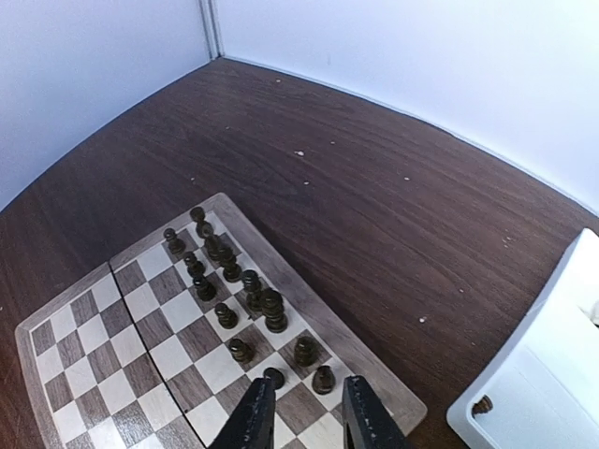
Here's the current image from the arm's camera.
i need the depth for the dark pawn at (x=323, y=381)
18.2 centimeters.

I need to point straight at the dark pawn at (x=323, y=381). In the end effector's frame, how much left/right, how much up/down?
1.0 centimeters right / 7.7 centimeters down.

